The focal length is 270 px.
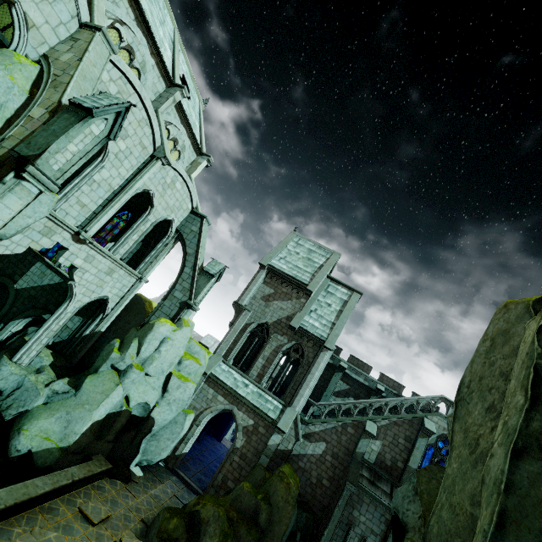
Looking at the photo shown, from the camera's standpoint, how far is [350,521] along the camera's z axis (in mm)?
16469

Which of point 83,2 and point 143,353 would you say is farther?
point 143,353

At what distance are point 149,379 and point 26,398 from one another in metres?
5.63

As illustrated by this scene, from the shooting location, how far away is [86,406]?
13.5 metres

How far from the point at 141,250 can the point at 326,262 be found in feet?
51.4

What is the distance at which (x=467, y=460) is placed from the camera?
13.1 ft

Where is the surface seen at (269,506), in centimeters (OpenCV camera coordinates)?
(-7, 1263, 1451)

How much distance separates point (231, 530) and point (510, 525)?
49.5 ft

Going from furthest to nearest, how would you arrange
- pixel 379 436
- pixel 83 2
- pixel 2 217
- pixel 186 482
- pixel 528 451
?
pixel 379 436 > pixel 186 482 > pixel 83 2 > pixel 2 217 > pixel 528 451

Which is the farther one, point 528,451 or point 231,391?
point 231,391

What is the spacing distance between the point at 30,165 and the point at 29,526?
1210 centimetres

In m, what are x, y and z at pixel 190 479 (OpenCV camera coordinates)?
(-5.40, 14.09, 18.30)

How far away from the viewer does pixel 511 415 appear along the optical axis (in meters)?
2.99

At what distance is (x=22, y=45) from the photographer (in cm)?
939

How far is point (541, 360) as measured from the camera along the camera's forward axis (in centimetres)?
284

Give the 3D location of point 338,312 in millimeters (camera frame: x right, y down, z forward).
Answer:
(5768, 3519, 23219)

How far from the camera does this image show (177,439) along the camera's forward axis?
54.6ft

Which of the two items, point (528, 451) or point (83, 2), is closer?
point (528, 451)

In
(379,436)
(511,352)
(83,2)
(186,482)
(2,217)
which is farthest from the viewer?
(379,436)

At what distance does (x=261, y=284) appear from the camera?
23.9 m

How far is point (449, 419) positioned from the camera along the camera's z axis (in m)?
10.1

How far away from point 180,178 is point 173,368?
1257 cm

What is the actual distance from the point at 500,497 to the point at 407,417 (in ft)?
64.9
